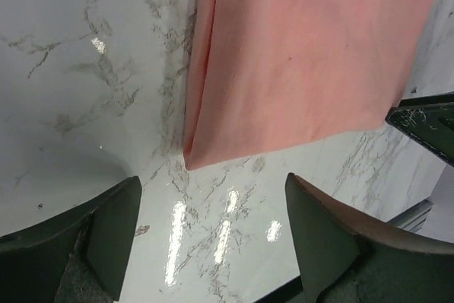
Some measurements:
lateral correction for the cloth @ <304, 46> (mm) = 51 to the right
the cloth @ <304, 46> forward offset from the gripper tips along the gripper's axis (mm) = 65
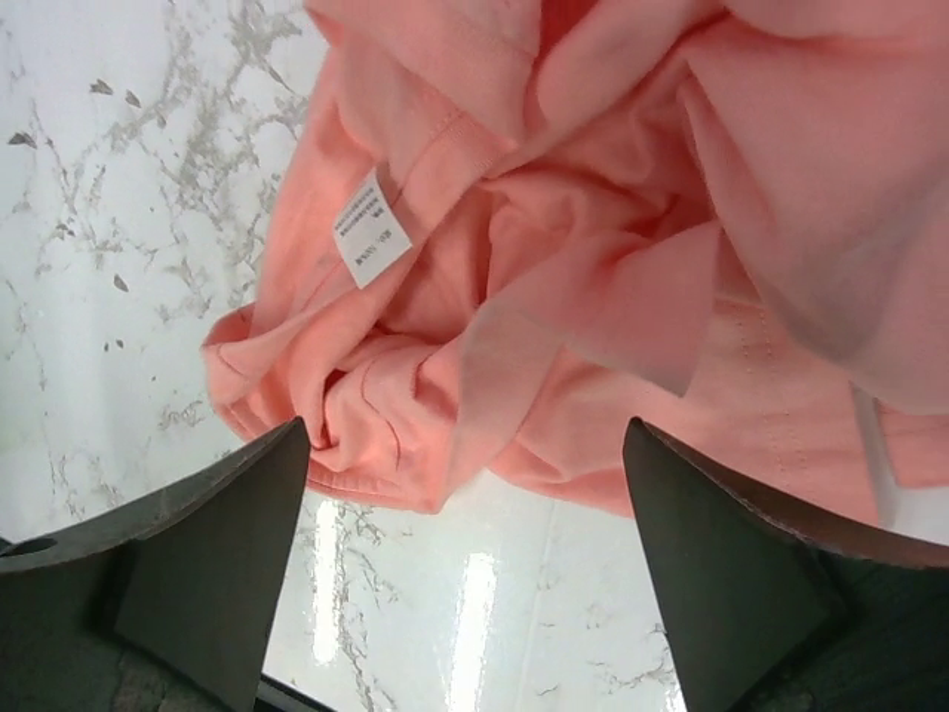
lateral correction for the white label @ <371, 236> (mm) = 29 to the left
the white label @ <371, 236> forward offset from the gripper tips along the gripper's axis (mm) = 66
